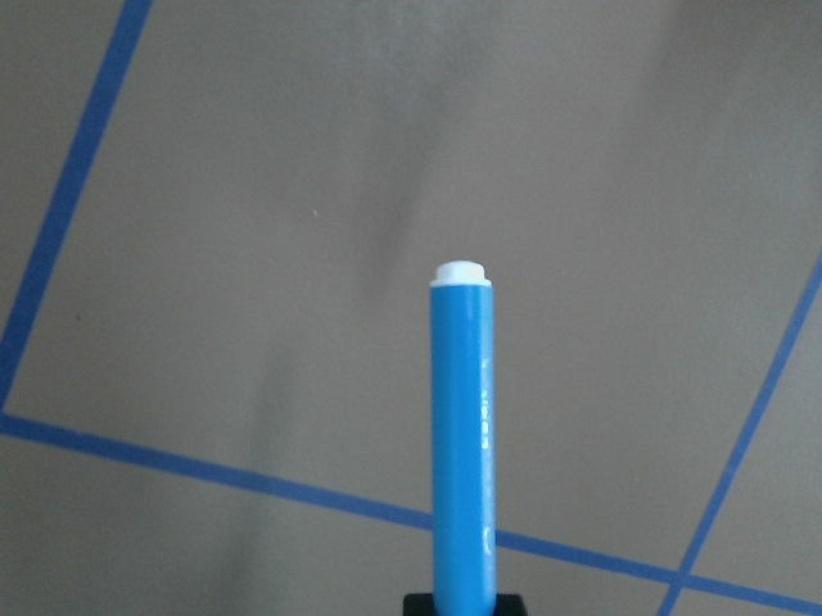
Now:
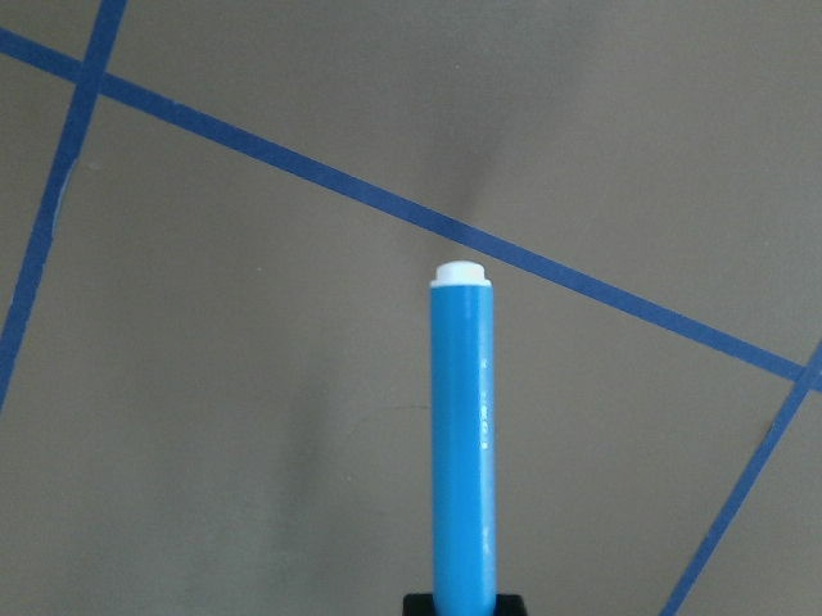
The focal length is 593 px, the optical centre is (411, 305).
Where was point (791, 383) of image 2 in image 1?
[667, 585]
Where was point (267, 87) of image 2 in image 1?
[175, 410]
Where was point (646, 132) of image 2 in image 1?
[528, 405]
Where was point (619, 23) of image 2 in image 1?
[498, 321]
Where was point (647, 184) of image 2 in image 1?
[533, 446]
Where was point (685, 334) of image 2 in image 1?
[575, 565]
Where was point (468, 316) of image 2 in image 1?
moved
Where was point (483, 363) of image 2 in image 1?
moved
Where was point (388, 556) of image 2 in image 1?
out of view
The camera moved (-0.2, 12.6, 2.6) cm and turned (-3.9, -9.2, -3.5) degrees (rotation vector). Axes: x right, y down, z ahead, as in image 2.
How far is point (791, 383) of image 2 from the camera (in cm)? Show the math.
Match in image 1: (667, 585)
Lens distortion: small
With the camera's turn undone = (667, 585) rotated by (3.9, 9.2, 3.5) degrees = (761, 577)
Parallax in y = 577 - 383 = 194 px
Pixels from centre = 577 - 305 = 272 px
Depth = (focal length * move down - pixels from centre * move ahead) / parallax = (593 * 12.6 - 272 * 2.6) / 194 = (7471.8 - 707.2) / 194 = 6764.6 / 194 = 34.9 cm
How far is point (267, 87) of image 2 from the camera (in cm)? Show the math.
Match in image 1: (175, 410)
Lens distortion: small
With the camera's turn undone = (175, 410) rotated by (3.9, 9.2, 3.5) degrees = (277, 354)
Parallax in y = 354 - 87 = 267 px
Pixels from centre = 354 - 305 = 49 px
Depth = (focal length * move down - pixels from centre * move ahead) / parallax = (593 * 12.6 - 49 * 2.6) / 267 = (7471.8 - 127.4) / 267 = 7344.4 / 267 = 27.5 cm
